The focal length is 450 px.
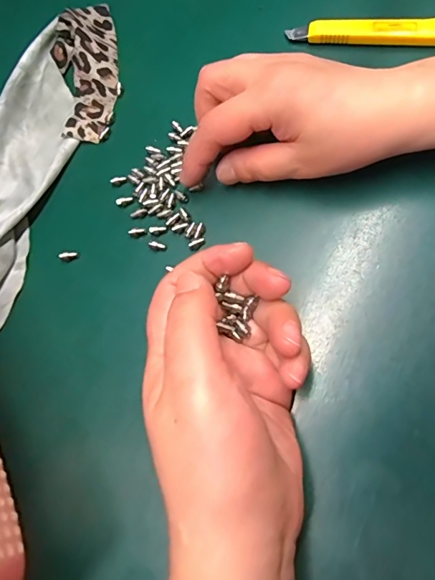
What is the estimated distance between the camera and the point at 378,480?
0.724 ft

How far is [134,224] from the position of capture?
0.278 meters

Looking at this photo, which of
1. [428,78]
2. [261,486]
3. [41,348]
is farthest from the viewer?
[41,348]

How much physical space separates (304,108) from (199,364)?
132 mm

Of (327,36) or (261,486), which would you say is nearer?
(261,486)

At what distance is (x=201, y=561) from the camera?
6.77 inches

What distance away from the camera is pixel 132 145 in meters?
0.295

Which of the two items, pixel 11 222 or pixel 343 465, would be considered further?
pixel 11 222

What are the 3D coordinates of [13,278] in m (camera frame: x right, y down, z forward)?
(-0.119, -0.013, 0.290)

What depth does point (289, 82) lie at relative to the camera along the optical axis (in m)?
0.209

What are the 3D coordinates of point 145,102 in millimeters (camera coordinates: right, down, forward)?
(-51, -135, 301)

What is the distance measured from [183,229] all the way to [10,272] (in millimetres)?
107

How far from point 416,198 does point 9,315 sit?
0.245 meters

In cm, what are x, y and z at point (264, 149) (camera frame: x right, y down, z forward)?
(2.7, -8.2, 24.1)

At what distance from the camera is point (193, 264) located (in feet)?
0.704

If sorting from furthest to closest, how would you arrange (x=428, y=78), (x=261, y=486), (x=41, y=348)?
(x=41, y=348)
(x=428, y=78)
(x=261, y=486)

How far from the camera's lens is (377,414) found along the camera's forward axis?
22.7 cm

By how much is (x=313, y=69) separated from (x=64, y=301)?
0.192 metres

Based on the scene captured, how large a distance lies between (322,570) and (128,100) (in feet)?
0.943

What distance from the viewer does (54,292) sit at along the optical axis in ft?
0.922

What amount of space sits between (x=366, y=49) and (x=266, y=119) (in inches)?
5.20

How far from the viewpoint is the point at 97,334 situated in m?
0.270

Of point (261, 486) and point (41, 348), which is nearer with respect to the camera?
point (261, 486)
